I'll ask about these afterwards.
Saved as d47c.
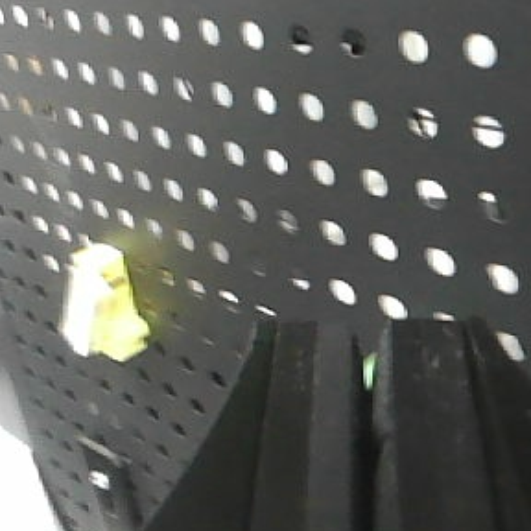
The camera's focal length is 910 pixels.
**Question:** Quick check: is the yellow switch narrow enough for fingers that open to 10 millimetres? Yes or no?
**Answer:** No.

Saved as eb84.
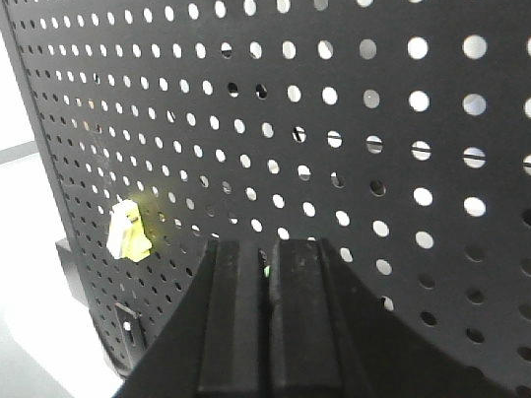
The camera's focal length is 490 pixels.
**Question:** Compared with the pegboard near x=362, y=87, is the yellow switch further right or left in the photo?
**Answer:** left

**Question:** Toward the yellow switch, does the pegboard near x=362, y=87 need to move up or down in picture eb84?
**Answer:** down

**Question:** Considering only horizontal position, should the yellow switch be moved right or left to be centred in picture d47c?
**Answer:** right

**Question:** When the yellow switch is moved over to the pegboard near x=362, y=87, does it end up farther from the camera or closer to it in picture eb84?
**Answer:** closer

